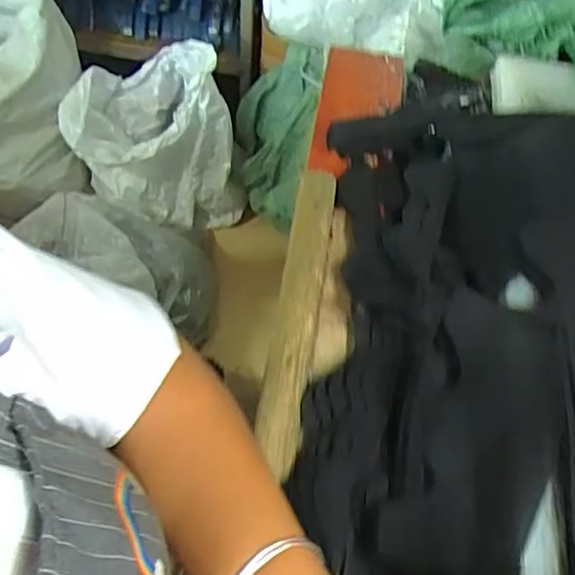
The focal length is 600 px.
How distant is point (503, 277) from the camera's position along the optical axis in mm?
636

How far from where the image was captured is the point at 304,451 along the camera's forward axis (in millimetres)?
531

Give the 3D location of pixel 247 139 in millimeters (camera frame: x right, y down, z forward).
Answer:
(-115, -423, 1703)

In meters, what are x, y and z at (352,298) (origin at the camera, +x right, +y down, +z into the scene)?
(0.067, 0.012, 0.614)

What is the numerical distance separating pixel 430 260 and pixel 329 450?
23.0cm

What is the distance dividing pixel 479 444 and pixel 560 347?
0.12 meters

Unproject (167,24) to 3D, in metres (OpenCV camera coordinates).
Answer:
(-0.327, -0.714, 1.618)

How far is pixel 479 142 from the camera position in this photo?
2.434 ft

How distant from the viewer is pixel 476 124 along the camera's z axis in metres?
0.76

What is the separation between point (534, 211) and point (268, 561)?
0.52 meters

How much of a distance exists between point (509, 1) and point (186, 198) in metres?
1.08

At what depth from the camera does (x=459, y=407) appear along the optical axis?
56.6cm

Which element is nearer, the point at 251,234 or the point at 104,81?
the point at 104,81

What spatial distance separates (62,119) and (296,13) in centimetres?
64.0

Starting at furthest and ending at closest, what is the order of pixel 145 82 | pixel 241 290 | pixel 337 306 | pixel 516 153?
pixel 241 290
pixel 145 82
pixel 516 153
pixel 337 306

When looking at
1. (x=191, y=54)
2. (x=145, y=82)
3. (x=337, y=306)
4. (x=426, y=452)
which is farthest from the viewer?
(x=145, y=82)

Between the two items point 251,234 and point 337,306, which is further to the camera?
point 251,234

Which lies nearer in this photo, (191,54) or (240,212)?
(191,54)

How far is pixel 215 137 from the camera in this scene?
1531 mm

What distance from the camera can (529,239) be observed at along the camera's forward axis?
654mm

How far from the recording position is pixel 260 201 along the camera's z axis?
175.4 cm

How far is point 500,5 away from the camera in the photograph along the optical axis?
98.9cm

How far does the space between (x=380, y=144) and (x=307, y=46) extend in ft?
2.58
